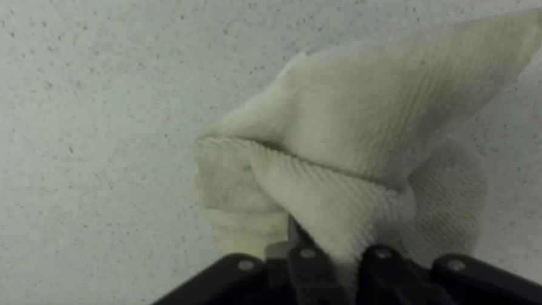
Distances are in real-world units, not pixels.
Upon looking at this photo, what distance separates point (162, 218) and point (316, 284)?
216 mm

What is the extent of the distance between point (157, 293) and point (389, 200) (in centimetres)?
24.5

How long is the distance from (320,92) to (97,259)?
9.53 inches

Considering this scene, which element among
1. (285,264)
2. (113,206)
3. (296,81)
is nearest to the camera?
(285,264)

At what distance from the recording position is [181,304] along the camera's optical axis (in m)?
0.101

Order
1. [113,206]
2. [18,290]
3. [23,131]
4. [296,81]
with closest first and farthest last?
[296,81] < [23,131] < [113,206] < [18,290]

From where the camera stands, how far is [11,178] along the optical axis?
28.4cm

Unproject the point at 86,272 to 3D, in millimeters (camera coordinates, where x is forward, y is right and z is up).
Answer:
(321, -139, -90)

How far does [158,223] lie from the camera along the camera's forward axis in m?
0.303

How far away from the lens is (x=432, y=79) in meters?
0.147

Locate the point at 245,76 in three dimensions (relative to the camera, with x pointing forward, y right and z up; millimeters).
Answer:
(259, -15, 44)

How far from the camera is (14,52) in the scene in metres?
0.248

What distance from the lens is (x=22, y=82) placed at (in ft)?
0.839

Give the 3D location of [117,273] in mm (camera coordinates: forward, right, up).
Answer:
(322, -116, -91)

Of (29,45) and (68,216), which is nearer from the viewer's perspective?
(29,45)

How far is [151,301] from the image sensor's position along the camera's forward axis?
13.19 inches

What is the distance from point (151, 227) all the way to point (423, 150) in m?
0.209

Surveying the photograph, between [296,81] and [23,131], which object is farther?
[23,131]

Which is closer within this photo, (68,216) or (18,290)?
(68,216)

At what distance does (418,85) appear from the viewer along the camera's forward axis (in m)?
0.146

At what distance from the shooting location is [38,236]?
30.5cm

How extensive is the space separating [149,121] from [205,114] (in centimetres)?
3.5

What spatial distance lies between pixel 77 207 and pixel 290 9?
0.625ft
